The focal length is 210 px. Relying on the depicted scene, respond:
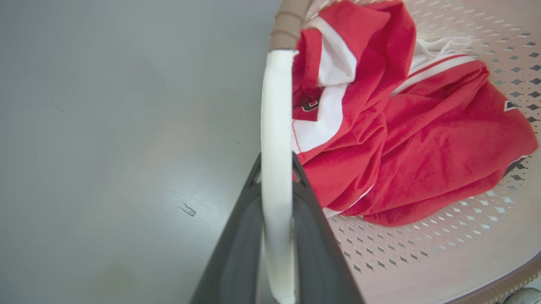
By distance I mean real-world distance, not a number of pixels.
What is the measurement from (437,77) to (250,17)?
186 mm

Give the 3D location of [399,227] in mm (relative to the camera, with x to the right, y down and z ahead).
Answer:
(134, 84, 211)

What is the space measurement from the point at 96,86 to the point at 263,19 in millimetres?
171

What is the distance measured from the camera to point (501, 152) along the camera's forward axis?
179mm

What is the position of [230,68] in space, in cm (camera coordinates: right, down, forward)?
(-3.9, -7.9, 21.2)

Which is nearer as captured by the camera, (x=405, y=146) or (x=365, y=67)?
(x=365, y=67)

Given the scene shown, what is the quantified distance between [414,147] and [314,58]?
0.444ft

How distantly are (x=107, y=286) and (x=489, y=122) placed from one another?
1.457ft

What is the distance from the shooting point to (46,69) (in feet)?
0.57

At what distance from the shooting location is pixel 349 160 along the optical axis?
0.16 m

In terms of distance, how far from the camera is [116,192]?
0.22m

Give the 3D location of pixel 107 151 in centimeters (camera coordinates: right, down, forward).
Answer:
(-16.0, 0.5, 20.3)

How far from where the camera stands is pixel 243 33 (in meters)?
0.21

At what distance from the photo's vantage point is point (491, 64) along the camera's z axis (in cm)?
18.6

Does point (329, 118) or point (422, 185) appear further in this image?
point (422, 185)

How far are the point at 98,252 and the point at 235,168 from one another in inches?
7.06

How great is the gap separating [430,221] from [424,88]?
14.2cm

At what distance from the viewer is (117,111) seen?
0.647 ft

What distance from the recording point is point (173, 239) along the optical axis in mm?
244

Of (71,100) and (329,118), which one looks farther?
(71,100)

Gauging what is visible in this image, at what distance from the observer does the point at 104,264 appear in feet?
0.76
